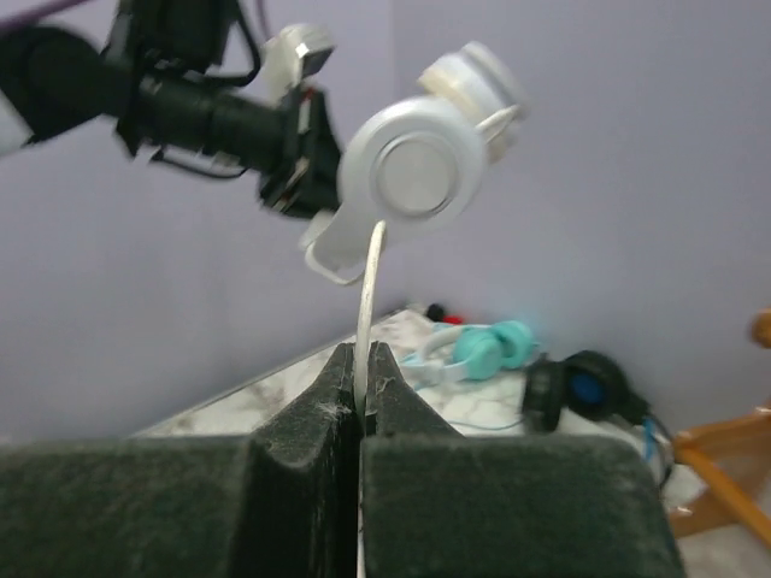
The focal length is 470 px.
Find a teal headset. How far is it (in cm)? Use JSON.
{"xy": [486, 349], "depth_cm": 75.2}
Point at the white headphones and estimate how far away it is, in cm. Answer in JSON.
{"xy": [413, 165], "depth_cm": 25.7}
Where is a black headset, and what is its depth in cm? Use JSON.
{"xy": [587, 382], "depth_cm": 68.4}
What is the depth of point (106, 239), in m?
0.628
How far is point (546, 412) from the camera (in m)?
0.635
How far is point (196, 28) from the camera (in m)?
0.311
